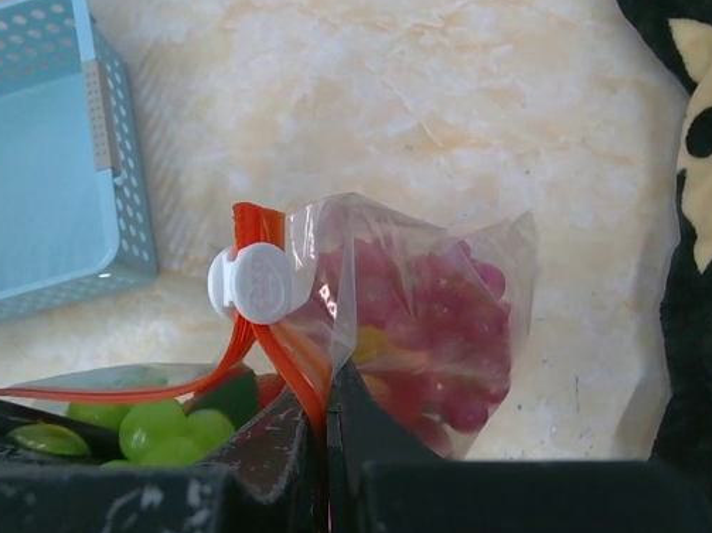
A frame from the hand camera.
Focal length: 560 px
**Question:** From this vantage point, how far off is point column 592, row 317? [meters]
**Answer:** 0.380 m

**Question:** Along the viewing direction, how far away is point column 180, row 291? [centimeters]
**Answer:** 41.5 cm

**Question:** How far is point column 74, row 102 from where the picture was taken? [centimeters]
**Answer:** 45.2 cm

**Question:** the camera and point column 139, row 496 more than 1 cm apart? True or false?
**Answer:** True

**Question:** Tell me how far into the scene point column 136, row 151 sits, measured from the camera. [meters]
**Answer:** 0.428 m

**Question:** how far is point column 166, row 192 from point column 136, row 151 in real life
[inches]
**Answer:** 1.5 in

